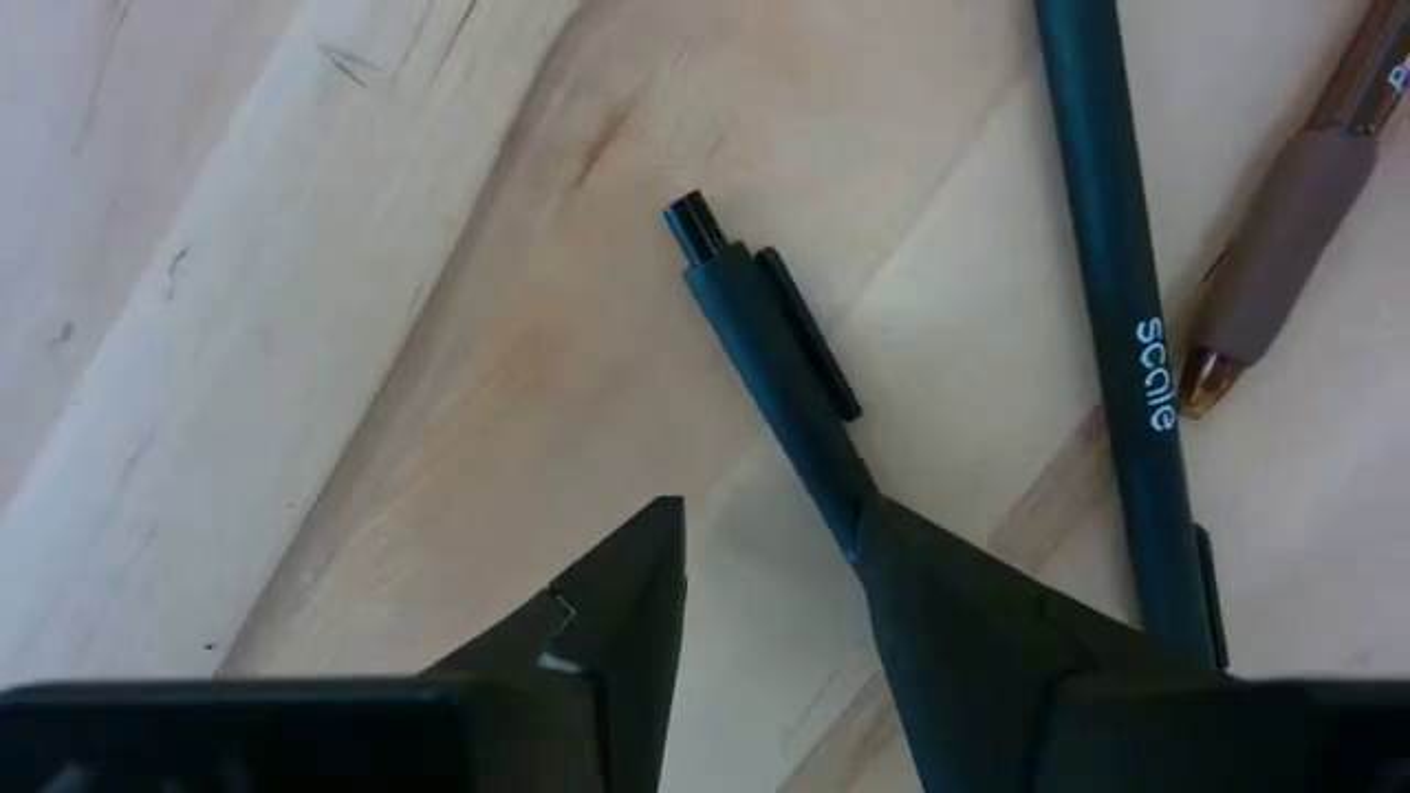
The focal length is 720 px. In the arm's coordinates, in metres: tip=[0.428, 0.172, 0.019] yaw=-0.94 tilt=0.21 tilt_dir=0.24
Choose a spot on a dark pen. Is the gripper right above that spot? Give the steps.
Dark pen: pixel (767, 362)
Going straight down, the gripper lands at: (766, 509)
Error right in the image ≈ -0.002 m
Error up in the image ≈ 0.026 m
Image right, in the arm's axes = (cos(yaw), sin(yaw)) = (cos(-0.94), sin(-0.94)) = (0.590, -0.808)
Image up, in the arm's axes = (-sin(yaw), cos(yaw)) = (0.808, 0.590)
Move = error right * image right + error up * image up = -0.002 * (0.590, -0.808) + 0.026 * (0.808, 0.590) = (0.020, 0.017) m
Target = tip + move = (0.428, 0.172) + (0.020, 0.017) = (0.448, 0.189) m
Length of the move = sqrt(0.020^2 + 0.017^2) = 0.026 m
Lined up (within 0.02 m)? 0.026 >= 0.02, so no
